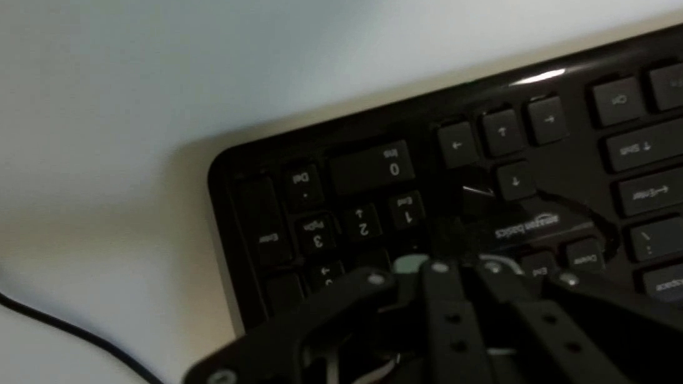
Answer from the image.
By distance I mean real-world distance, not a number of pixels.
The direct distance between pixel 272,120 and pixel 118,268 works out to 0.096 meters.
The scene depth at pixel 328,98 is 0.202 meters.
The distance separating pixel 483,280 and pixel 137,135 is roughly 0.160 meters.
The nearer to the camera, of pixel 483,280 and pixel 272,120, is pixel 483,280.
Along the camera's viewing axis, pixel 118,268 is 0.209 meters out.
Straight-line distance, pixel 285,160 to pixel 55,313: 0.128 meters.
